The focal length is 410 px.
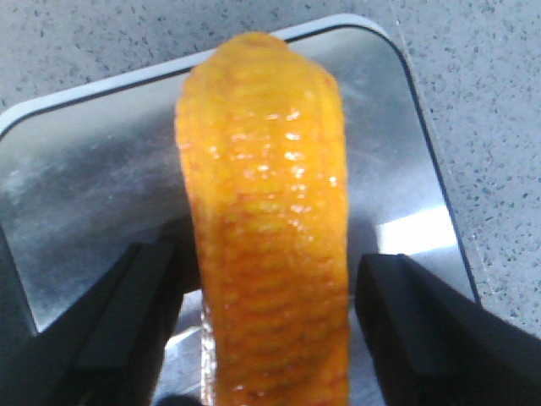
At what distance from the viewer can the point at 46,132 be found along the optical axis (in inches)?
5.12

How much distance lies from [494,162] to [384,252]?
0.068 metres

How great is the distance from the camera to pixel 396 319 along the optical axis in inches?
3.46

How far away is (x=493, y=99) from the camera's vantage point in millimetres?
170

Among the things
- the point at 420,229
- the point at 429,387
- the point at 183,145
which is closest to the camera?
the point at 429,387

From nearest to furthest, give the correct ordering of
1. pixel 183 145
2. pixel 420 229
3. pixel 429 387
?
pixel 429 387
pixel 183 145
pixel 420 229

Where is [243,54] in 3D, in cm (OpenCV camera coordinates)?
(-0.6, -3.0, 9.5)

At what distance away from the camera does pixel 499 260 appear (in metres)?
0.168

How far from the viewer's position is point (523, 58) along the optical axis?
175mm

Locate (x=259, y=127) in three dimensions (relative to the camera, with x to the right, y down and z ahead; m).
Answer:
(-0.003, -0.012, 0.088)

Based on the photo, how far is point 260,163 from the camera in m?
0.089

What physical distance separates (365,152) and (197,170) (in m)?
0.068

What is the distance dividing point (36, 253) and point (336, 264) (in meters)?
0.094

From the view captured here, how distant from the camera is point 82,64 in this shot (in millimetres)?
147

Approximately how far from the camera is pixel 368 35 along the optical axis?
0.145 m

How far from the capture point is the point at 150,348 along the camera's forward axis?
8.9 cm

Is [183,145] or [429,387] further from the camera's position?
[183,145]

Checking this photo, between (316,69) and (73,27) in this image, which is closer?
(316,69)

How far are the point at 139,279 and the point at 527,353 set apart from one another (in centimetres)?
7.8

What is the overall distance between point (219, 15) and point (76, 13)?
5.1 cm

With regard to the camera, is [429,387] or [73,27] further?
[73,27]

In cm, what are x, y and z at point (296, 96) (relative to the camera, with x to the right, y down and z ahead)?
(0.5, -1.9, 9.1)

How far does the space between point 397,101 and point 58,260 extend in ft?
0.403
